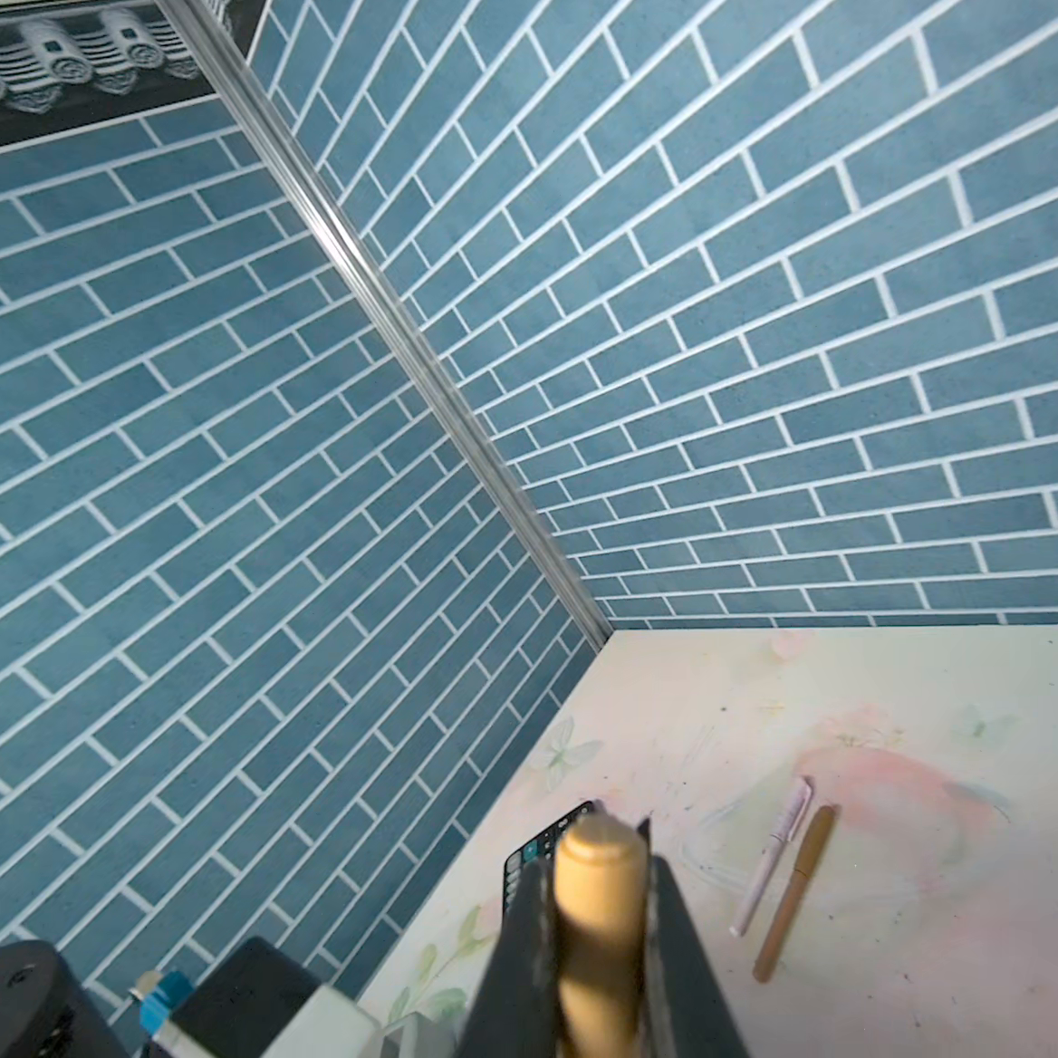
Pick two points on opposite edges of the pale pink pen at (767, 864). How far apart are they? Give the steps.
Physical size: about 13.9 cm
Opposite edges: (736, 935), (807, 778)
Size in pixels = sqrt((807 - 736)^2 + (935 - 778)^2) = 172 px
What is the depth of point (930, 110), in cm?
39.6
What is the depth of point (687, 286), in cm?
56.5
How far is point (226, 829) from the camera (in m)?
0.644
